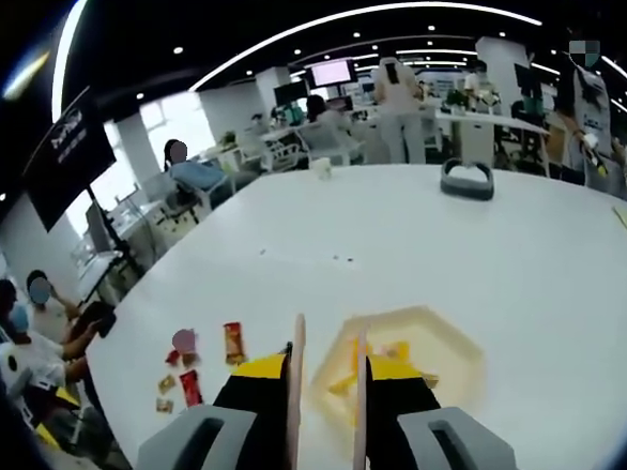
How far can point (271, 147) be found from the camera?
233.0 cm

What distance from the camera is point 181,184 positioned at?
190.1 centimetres

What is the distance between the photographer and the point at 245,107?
5.323 metres

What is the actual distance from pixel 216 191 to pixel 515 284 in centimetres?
214.2

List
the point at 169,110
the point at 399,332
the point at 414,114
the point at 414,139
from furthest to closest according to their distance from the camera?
the point at 169,110, the point at 414,139, the point at 414,114, the point at 399,332

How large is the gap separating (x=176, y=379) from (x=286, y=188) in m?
0.774

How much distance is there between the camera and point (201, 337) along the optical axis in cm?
36.9

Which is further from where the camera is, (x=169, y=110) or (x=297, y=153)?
(x=169, y=110)

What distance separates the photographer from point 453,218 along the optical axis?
0.469 metres

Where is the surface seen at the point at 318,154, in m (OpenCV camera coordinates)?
(0.041, -0.796, 2.148)

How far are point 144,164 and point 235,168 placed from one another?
7.200 ft

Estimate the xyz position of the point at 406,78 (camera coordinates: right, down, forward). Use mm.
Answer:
(817, -1467, 1600)

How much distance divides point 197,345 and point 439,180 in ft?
2.650

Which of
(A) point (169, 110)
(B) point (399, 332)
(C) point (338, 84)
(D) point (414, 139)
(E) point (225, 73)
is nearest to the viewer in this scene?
(B) point (399, 332)

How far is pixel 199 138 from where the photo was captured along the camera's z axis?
4.518 meters

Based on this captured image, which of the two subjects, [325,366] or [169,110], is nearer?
[325,366]

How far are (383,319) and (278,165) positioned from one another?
7.770 ft

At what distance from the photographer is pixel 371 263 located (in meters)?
0.423

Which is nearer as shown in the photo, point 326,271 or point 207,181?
point 326,271

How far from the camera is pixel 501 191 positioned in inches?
20.35

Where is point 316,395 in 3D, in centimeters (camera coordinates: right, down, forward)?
(0.1, 20.7, 24.0)

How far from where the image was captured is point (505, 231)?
1.236 ft

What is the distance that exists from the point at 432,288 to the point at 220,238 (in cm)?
62.9
